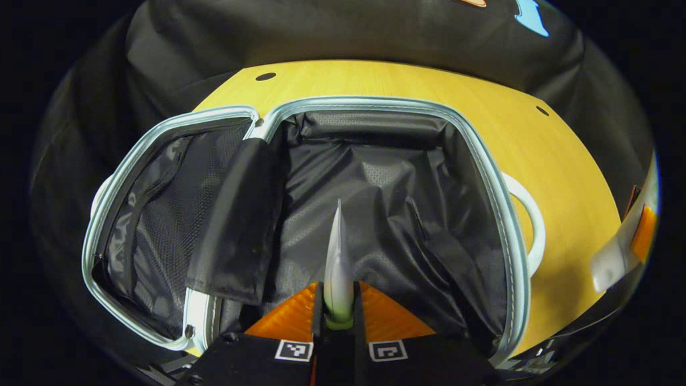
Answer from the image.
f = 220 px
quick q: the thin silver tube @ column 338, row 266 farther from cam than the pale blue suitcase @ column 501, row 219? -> nope
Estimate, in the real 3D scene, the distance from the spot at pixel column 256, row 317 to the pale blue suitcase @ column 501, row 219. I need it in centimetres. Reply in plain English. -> The direct distance between the spot at pixel column 256, row 317 and the pale blue suitcase @ column 501, row 219 works out to 22.2 cm.
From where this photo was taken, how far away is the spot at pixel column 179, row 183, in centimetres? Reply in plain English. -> Along the camera's viewing axis, the spot at pixel column 179, row 183 is 20.1 cm out.
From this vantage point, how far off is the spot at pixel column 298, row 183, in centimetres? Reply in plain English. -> Looking through the camera, the spot at pixel column 298, row 183 is about 23.2 cm away.
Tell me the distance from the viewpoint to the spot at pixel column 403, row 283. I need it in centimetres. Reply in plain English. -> The spot at pixel column 403, row 283 lies at roughly 16.7 cm from the camera.
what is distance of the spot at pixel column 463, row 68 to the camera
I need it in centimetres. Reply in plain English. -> The z-distance from the camera to the spot at pixel column 463, row 68 is 48.6 cm.
